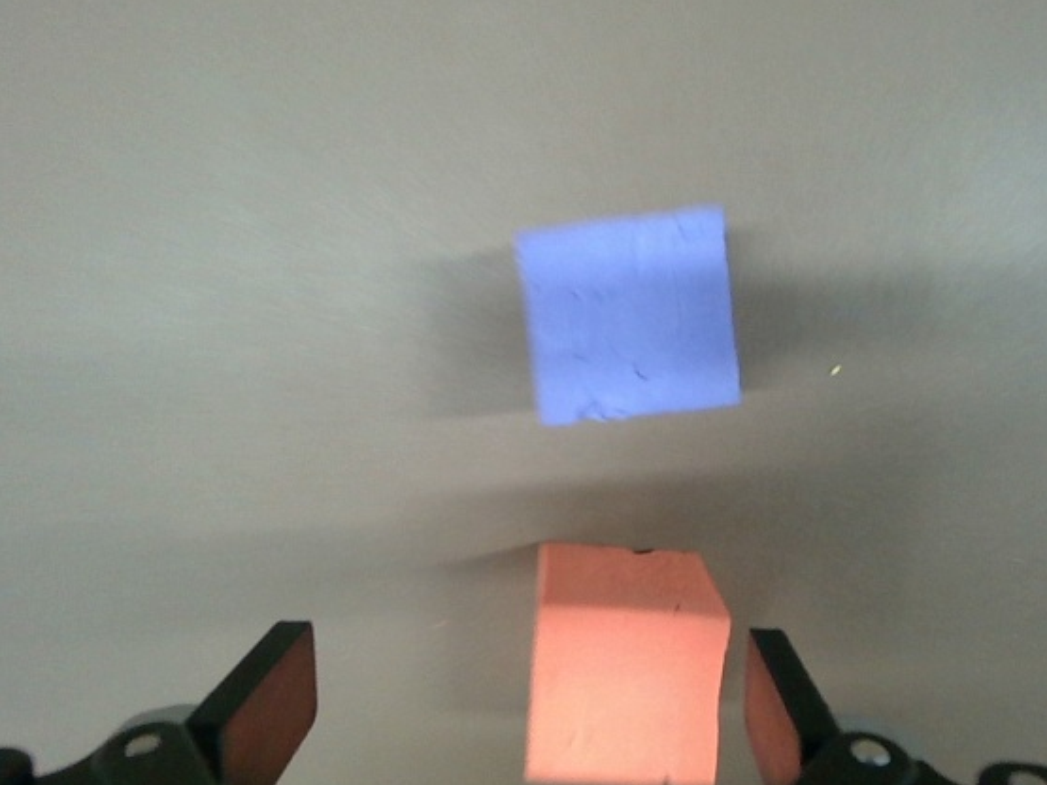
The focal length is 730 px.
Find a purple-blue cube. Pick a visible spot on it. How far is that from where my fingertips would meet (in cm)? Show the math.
Where the fingertips would meet: at (531, 669), depth ≈ 16.4 cm
Purple-blue cube: at (629, 295), depth ≈ 21.8 cm
Ahead = object depth - fingertip depth = 21.8 - 16.4 = 5.4 cm
Right of the fingertips ≈ 2.6 cm
Down from the fingertips ≈ -9.1 cm
Distance = √(ahead² + right² + down²) = √(5.4² + 2.6² + (-9.1)²) = 10.9 cm
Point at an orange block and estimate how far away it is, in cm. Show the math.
Pixel: (632, 629)
Edges: (532, 661), (722, 674)
Apparent size = √((722 - 532)² + (674 - 661)²) = 190 px
Actual size ≈ 6.2 cm
Depth = focal length · actual size / apparent size = 730 · 6.2 / 190 = 23.8 cm
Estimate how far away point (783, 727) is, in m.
0.122
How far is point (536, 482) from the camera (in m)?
0.286
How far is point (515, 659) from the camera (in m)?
0.296
